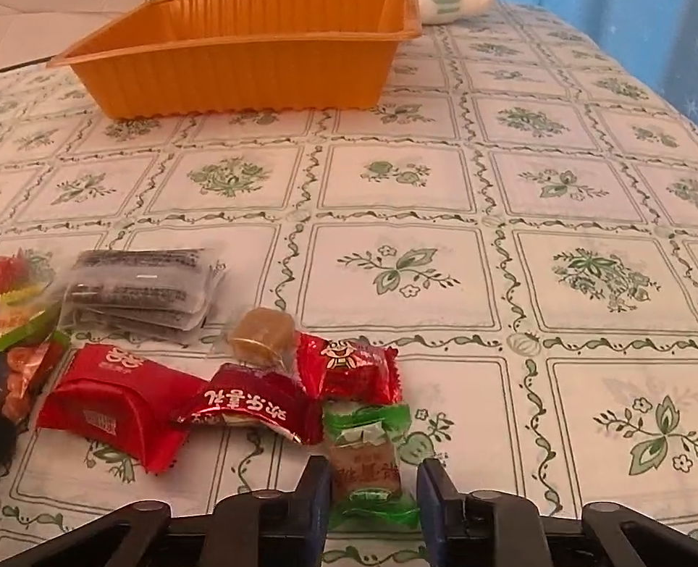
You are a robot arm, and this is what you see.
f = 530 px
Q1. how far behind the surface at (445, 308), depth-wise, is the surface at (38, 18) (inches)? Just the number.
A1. 13

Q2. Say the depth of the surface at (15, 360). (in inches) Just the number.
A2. 7

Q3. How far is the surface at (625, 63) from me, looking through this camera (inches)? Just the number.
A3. 31

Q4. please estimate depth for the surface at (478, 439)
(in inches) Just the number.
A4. 7

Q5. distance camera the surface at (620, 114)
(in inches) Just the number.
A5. 16

